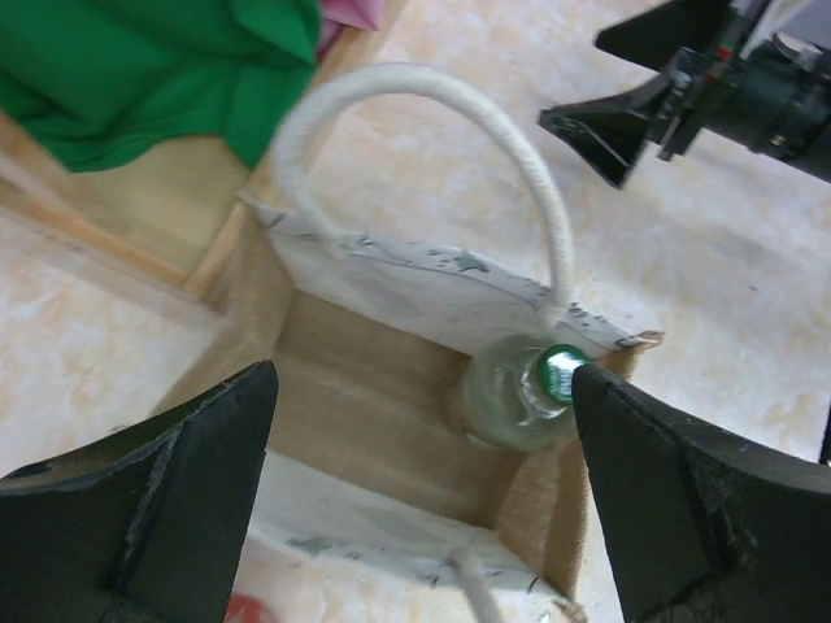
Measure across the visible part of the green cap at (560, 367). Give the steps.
True size ≈ 2.4 cm
Opposite edges: (549, 394), (570, 346)
Apparent size = √((570 - 549)² + (394 - 346)²) = 52 px
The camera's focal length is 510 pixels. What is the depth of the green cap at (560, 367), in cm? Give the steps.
Distance = focal length · true size / apparent size = 510 · 2.4 / 52 = 23.5 cm
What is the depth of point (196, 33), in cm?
33.3
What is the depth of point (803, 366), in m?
0.41
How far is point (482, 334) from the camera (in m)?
0.34
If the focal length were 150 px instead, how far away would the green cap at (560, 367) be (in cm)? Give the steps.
Distance = focal length · true size / apparent size = 150 · 2.4 / 52 = 6.9 cm
